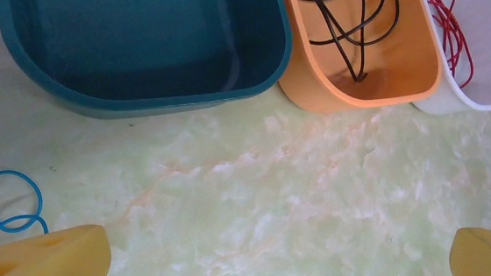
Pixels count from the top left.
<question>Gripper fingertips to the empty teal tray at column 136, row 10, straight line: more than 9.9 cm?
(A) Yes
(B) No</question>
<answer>(A)</answer>
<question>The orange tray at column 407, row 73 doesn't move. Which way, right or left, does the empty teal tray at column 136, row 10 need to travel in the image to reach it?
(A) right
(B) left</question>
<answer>(A)</answer>
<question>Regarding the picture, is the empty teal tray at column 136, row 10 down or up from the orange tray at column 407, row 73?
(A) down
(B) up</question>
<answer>(B)</answer>
